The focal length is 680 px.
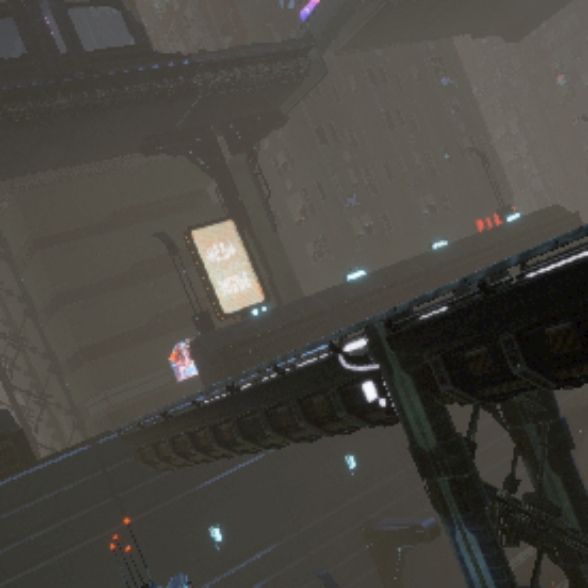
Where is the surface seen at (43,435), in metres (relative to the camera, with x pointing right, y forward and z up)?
(-16.60, 42.63, -9.34)

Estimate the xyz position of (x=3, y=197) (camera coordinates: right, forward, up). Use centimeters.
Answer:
(-1547, 3607, 497)

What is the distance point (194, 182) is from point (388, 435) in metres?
19.3

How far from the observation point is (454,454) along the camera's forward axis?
11.6m

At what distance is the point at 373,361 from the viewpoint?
502 inches

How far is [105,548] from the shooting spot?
66.5 feet

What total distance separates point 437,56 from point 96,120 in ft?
108

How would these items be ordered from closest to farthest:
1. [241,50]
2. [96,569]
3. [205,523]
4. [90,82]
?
[96,569], [205,523], [90,82], [241,50]

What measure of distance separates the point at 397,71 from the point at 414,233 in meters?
12.4

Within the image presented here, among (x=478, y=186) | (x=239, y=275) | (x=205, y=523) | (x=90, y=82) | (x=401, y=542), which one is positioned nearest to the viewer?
(x=205, y=523)

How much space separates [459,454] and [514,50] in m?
83.2

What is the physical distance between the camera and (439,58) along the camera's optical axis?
53421mm

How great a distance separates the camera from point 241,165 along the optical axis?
31.9m

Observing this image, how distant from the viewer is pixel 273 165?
47.4m

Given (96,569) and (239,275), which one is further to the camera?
(239,275)

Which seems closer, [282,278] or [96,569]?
[96,569]

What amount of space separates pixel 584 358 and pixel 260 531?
16783 millimetres

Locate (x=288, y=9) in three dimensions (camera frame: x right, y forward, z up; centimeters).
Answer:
(-71, 4588, 1670)

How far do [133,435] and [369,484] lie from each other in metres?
11.0

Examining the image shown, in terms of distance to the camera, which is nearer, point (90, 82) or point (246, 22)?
point (90, 82)

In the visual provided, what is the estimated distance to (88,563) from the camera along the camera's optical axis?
19829 mm

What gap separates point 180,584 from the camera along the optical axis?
10078 millimetres

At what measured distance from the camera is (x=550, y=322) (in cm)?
1015
